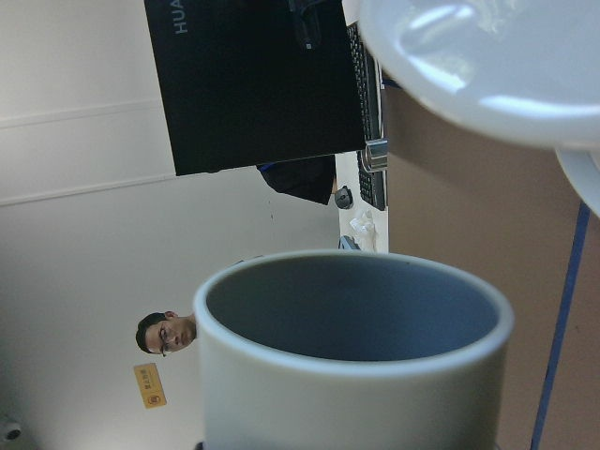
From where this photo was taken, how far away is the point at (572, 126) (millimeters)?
107 millimeters
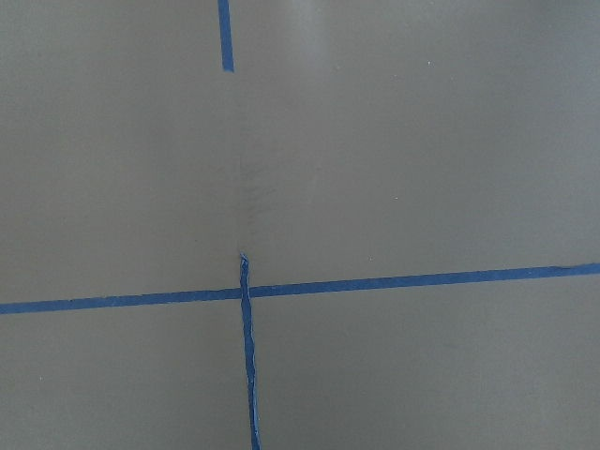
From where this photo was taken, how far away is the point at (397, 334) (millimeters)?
408 millimeters
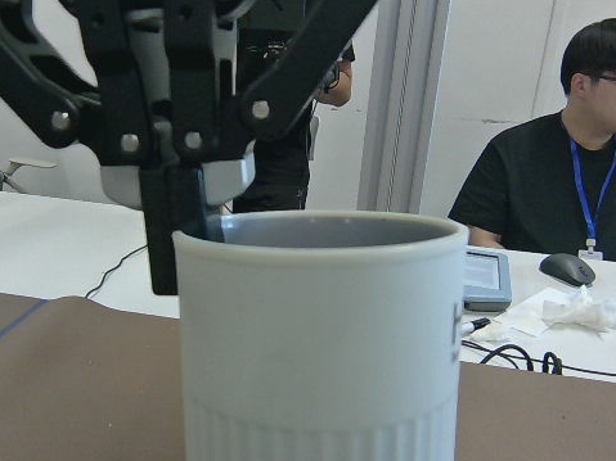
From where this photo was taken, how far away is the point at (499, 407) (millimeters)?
578 millimeters
